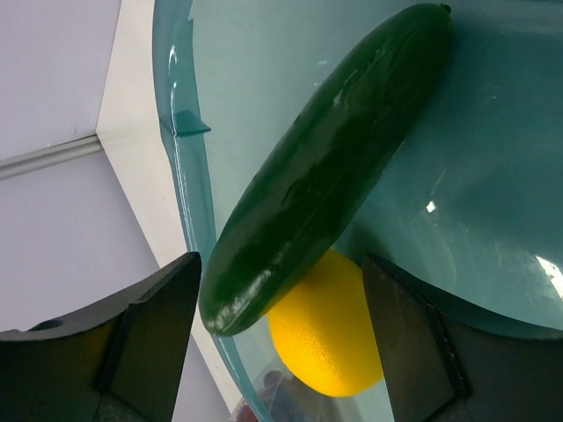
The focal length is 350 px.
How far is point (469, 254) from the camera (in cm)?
15.1
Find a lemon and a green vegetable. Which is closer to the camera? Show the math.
Lemon: at (321, 330), depth ≈ 17.0 cm
Green vegetable: at (319, 173), depth ≈ 12.7 cm
Depths: 12.7 < 17.0
Closer to the camera: green vegetable
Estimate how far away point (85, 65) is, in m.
0.436
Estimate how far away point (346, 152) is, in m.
0.122
